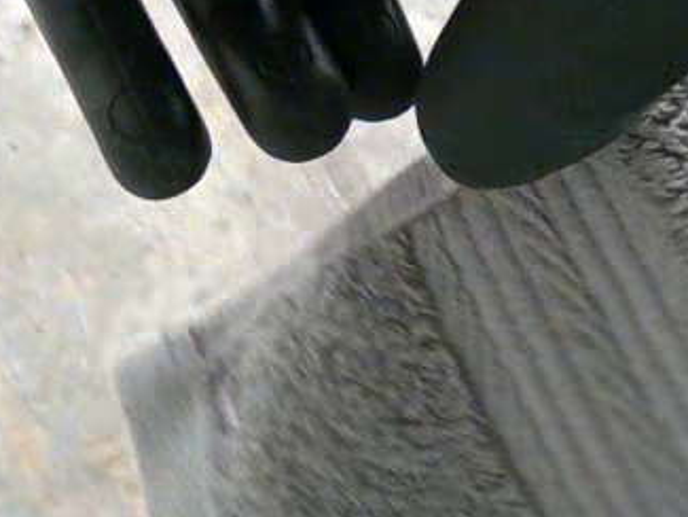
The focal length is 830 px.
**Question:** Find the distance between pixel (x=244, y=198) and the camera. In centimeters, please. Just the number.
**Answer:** 73.5

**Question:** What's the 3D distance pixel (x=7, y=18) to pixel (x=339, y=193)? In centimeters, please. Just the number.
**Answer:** 33.0

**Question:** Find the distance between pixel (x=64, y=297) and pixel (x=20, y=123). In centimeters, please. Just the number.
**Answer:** 15.4

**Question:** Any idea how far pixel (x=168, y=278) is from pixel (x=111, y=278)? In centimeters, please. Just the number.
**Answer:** 4.6

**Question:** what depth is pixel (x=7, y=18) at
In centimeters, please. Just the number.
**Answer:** 72.6

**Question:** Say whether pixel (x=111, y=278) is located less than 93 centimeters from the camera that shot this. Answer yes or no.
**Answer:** yes

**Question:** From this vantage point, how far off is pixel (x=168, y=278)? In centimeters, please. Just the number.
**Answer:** 71.1

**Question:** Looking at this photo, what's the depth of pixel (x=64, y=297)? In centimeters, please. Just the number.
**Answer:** 69.4

